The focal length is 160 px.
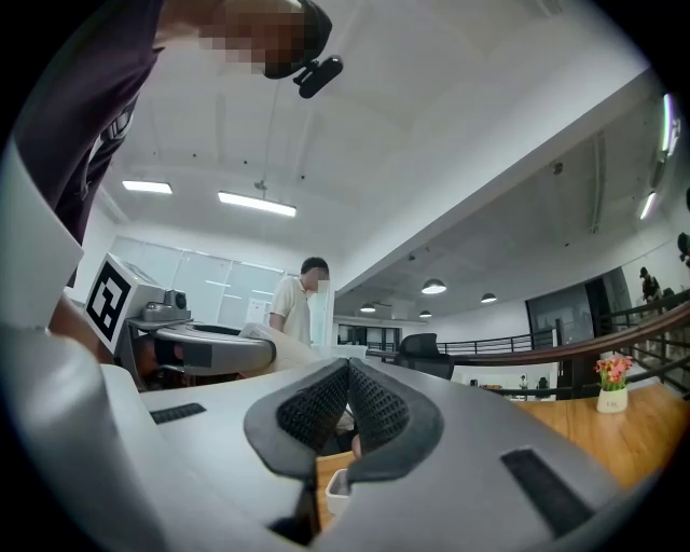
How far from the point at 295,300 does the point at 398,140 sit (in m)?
2.853

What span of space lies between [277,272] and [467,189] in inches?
146.55

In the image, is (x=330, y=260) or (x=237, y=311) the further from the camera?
(x=330, y=260)

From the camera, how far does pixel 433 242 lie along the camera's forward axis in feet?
10.161

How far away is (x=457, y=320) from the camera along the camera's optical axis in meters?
4.518

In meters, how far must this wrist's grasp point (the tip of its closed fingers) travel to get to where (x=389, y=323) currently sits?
5.651

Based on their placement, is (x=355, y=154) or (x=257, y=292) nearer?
(x=355, y=154)

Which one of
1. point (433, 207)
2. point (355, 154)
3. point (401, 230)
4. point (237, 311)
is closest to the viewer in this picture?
point (433, 207)

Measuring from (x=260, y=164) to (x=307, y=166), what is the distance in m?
0.961

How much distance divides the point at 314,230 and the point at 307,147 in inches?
81.92

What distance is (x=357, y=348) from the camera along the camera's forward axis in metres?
1.736

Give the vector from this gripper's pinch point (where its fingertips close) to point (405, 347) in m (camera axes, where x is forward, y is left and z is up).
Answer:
(1.090, -0.490, -0.529)

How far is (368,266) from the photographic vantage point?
2.622 m

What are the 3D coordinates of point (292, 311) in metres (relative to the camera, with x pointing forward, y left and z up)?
(1.155, 0.389, -0.266)

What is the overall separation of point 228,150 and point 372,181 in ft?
9.561

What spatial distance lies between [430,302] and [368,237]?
4.072 m

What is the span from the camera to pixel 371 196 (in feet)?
10.115

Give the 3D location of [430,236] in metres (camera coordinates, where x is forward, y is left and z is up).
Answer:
(1.738, -0.988, 0.445)

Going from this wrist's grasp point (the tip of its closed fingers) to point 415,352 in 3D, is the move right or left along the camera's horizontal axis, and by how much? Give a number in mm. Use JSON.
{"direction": "right", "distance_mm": 534}

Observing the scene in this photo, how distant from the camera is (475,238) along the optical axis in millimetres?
2831

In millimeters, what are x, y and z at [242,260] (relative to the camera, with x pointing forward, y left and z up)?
(3416, 2403, 341)

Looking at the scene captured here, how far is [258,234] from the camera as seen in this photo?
12.426 ft

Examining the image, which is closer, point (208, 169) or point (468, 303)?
point (208, 169)

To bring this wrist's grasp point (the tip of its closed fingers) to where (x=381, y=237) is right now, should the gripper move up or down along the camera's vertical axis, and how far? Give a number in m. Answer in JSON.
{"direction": "up", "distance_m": 0.633}

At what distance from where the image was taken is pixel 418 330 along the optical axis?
544.4 cm

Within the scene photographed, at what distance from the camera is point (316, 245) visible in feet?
13.870

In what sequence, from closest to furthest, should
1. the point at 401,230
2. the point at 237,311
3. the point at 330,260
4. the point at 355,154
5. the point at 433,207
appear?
the point at 433,207
the point at 401,230
the point at 355,154
the point at 237,311
the point at 330,260
